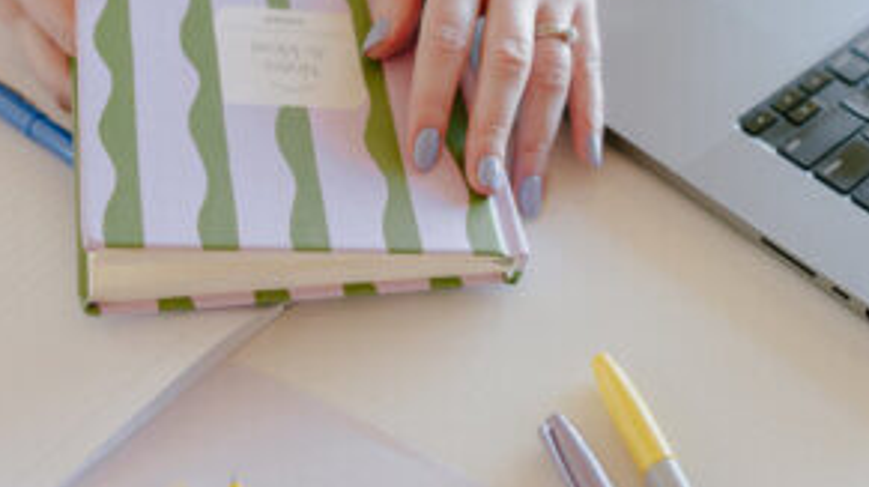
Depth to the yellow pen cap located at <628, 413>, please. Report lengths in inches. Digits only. 20.3
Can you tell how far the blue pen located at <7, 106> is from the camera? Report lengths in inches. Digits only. 22.7
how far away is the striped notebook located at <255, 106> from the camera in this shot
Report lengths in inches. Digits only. 21.8
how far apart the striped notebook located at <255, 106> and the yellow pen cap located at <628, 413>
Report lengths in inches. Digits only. 6.6
